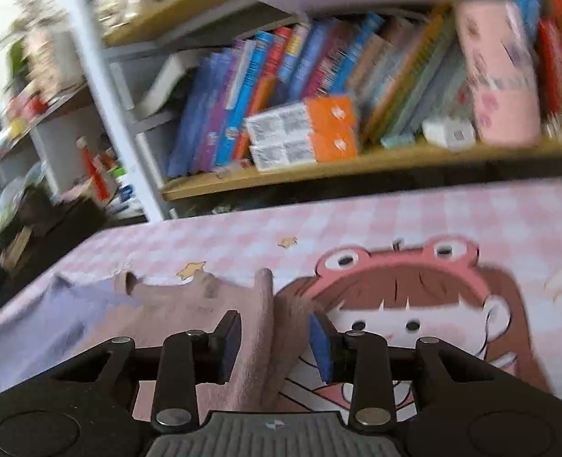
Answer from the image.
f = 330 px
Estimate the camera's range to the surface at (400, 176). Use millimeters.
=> 433 mm
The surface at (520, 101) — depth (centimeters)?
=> 27.9 cm
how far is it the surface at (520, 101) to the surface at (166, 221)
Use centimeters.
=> 53.3 cm
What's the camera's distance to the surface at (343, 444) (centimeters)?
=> 4.7 cm
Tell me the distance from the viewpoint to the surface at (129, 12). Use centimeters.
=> 40.4 cm
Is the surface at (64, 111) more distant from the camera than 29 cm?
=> yes
